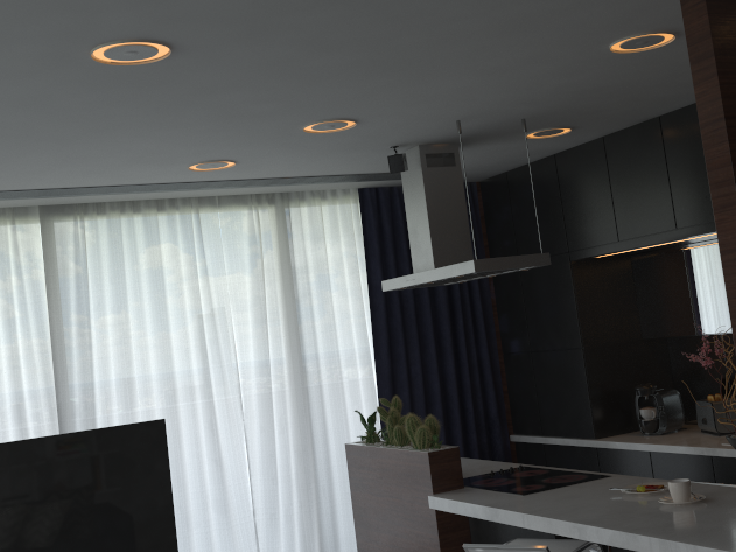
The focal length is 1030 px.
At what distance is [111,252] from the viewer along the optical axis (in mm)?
6286

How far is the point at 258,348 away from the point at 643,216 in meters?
2.53

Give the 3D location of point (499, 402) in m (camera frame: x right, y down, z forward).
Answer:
(0.93, 0.88, 7.26)

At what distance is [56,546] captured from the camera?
15.5 feet

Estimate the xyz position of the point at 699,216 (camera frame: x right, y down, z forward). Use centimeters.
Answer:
(174, -31, 535)

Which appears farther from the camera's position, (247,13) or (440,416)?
(440,416)

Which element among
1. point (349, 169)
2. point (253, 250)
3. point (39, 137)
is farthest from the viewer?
point (253, 250)

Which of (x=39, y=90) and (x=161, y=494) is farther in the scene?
(x=161, y=494)

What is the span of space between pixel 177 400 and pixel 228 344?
1.51 feet

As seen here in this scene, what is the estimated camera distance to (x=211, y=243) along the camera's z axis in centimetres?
655

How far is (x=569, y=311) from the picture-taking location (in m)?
6.46

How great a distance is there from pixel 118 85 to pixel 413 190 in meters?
2.31

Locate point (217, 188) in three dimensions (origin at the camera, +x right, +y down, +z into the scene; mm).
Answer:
(-903, -527, 6189)

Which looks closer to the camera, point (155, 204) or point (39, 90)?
point (39, 90)

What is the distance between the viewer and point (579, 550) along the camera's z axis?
4.06 m

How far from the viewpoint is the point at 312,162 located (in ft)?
18.8

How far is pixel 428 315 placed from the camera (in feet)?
23.1

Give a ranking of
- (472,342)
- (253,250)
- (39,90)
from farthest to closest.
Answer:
(472,342) > (253,250) > (39,90)

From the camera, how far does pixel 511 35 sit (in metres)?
3.62

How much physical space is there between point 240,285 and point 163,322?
1.83 feet

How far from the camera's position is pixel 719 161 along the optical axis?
3.14 m

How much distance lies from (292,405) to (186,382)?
72cm

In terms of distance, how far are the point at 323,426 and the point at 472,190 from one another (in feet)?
6.54
